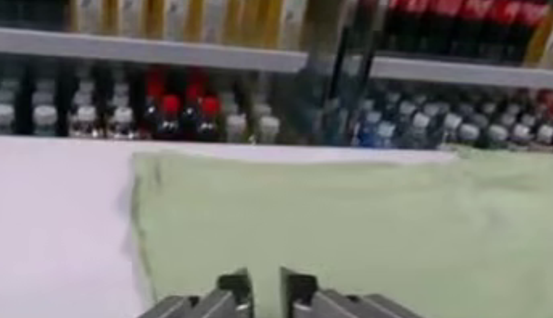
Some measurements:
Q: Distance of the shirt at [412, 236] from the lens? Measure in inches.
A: Approx. 16 in.
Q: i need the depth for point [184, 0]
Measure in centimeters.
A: Approx. 91 cm.
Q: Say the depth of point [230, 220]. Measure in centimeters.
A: Approx. 37 cm.
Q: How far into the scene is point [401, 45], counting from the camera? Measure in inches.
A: Approx. 43 in.
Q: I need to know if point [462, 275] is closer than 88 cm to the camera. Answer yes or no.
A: Yes.
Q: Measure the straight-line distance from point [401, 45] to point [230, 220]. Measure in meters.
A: Approx. 0.83 m.
